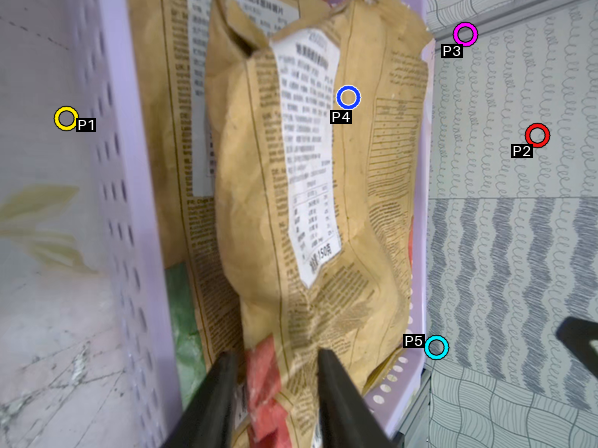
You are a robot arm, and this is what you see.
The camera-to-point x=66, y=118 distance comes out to 10.8 cm.
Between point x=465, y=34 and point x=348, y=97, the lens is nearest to point x=348, y=97.
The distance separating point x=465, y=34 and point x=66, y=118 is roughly 74.1 cm.
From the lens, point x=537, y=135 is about 53.6 cm away.
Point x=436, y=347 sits 65.0 cm from the camera.
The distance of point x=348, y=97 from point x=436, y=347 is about 68.6 cm.
